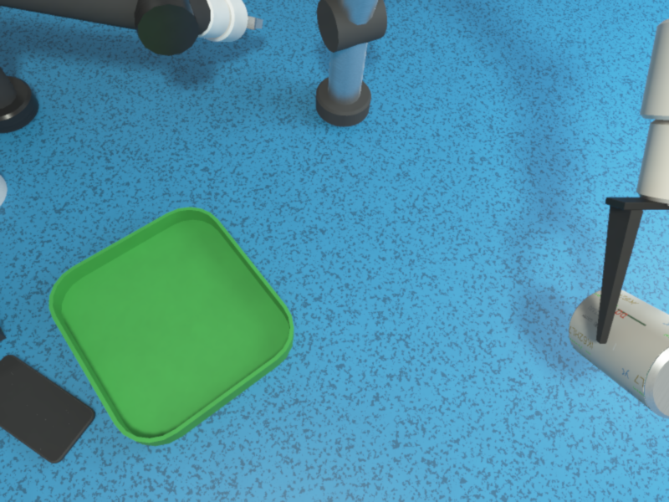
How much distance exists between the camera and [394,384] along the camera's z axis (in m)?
0.671

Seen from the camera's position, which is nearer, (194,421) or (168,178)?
(194,421)

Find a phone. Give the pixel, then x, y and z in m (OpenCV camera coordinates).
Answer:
(40,411), at (-0.355, 0.193, 0.621)

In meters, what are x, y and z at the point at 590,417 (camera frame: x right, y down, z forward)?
(0.332, 0.215, 0.667)

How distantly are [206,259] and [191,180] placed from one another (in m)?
0.144

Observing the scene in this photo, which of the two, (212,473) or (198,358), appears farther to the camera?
(198,358)

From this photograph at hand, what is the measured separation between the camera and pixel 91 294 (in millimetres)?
699

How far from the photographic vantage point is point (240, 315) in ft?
2.291

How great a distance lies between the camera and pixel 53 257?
2.378 feet

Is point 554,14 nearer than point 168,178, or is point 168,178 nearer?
point 168,178

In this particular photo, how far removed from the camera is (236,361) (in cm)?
66.9

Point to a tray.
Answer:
(171, 324)

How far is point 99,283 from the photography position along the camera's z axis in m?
0.708

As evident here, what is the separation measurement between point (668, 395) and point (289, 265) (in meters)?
0.479

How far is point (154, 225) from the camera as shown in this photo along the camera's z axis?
72.8 centimetres

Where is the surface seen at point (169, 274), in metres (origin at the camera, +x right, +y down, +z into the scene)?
(-0.231, 0.032, 0.720)

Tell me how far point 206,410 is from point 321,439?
0.475 feet

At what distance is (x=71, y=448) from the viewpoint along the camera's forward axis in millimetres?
610

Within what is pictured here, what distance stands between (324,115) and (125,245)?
0.377 meters
